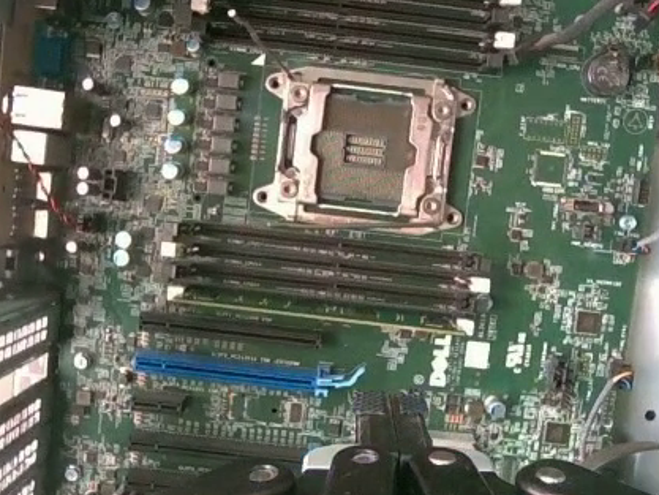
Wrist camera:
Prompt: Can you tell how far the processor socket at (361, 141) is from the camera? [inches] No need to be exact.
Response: 12 in.

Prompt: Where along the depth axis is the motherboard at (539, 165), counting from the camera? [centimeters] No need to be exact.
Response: 30 cm.

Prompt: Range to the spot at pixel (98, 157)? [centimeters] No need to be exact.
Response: 31 cm.

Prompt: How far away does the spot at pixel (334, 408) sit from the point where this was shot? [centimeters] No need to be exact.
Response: 32 cm.

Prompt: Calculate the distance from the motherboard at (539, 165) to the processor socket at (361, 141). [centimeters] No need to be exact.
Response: 9 cm.

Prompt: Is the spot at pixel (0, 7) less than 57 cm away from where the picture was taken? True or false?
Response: True.

